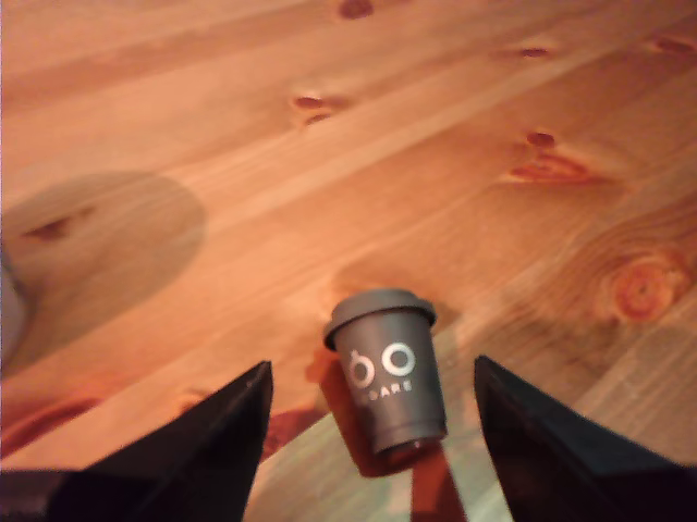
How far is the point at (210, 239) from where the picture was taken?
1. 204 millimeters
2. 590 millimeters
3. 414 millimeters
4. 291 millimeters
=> 1
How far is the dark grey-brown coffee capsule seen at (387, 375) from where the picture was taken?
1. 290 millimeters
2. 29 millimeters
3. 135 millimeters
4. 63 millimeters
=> 3
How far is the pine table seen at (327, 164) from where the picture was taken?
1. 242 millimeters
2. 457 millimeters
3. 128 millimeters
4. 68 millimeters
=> 1
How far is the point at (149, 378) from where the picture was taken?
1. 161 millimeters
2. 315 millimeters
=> 1
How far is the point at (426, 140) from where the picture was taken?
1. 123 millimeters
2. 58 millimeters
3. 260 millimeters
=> 3
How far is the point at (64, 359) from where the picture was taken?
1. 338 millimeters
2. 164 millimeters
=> 2
